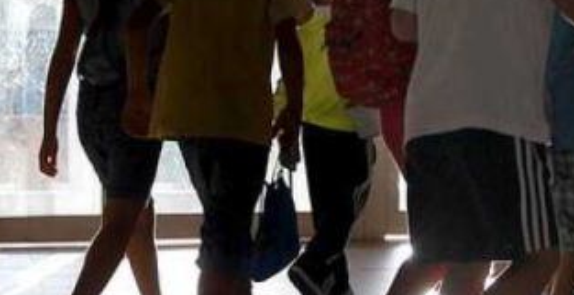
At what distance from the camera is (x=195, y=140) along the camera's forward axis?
3382 millimetres

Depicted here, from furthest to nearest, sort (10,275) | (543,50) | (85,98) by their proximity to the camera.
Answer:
(10,275)
(85,98)
(543,50)

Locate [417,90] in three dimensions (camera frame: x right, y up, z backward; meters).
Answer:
(0.24, 0.10, -2.92)

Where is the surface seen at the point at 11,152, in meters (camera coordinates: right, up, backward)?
(-1.21, -0.02, -7.09)

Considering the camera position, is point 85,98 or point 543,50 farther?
point 85,98

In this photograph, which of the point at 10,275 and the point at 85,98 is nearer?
the point at 85,98

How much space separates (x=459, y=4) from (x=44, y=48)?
4486mm

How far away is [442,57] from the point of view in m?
2.87

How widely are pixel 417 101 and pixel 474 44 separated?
6.1 inches

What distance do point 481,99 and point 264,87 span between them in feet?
2.28

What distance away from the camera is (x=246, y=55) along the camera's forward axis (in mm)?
3377

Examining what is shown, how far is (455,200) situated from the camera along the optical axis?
9.38 feet

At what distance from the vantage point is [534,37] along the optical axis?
287 centimetres

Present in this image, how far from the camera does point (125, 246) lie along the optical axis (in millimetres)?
3849

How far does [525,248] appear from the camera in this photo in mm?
2860

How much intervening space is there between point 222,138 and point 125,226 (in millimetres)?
573

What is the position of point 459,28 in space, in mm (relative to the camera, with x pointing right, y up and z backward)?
(305, 211, -2860)

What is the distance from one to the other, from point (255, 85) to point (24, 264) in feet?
10.5

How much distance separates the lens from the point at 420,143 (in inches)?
114

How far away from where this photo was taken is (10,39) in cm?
711

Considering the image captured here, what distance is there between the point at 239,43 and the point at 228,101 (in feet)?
0.42

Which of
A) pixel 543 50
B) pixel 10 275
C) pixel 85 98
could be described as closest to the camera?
pixel 543 50
